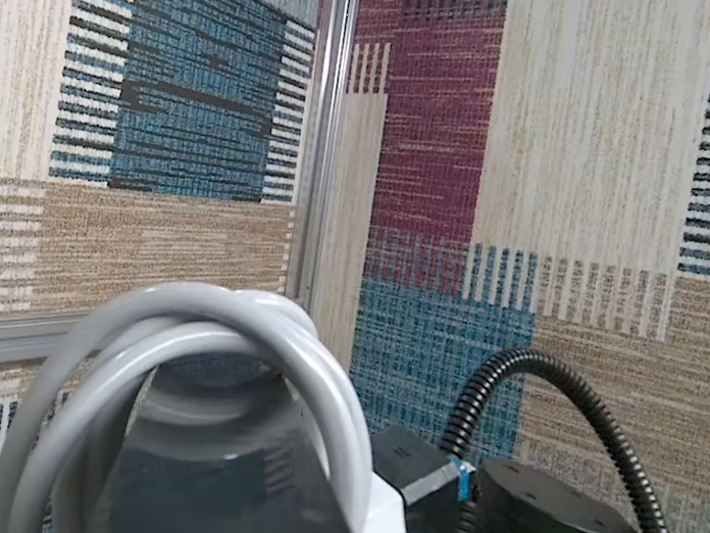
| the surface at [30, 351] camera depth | 0.54 meters |
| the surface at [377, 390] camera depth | 0.90 meters |
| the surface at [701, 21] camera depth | 0.74 meters |
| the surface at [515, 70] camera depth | 0.82 meters |
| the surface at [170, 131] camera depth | 0.68 meters |
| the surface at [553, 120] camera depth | 0.80 meters |
